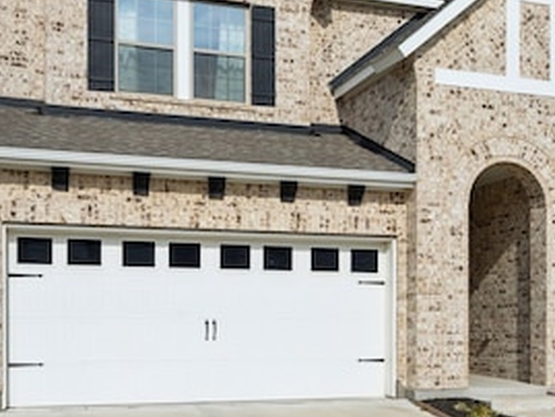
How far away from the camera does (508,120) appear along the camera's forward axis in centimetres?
1538

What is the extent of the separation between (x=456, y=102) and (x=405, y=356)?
386cm

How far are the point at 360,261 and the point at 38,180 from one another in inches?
189

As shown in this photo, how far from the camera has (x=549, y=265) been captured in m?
15.3

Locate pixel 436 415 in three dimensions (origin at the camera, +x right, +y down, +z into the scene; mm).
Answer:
(2178, 2831, 13958)

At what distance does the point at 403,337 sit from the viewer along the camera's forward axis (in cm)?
1512

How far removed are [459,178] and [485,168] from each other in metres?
0.54

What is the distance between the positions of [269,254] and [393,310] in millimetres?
2070

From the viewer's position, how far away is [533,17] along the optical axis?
15.7 meters

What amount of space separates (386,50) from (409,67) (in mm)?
431

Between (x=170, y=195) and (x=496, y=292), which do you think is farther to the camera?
(x=496, y=292)

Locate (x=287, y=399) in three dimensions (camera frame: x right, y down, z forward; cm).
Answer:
(17, 273, 1489)

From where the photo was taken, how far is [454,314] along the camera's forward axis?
15.0 metres

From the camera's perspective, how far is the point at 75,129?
14.7m

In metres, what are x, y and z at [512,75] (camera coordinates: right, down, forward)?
(3.65, -2.07, 15.46)

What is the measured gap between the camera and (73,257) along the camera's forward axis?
14098mm

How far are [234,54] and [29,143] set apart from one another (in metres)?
4.19

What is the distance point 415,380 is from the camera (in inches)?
582

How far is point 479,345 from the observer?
17520 millimetres
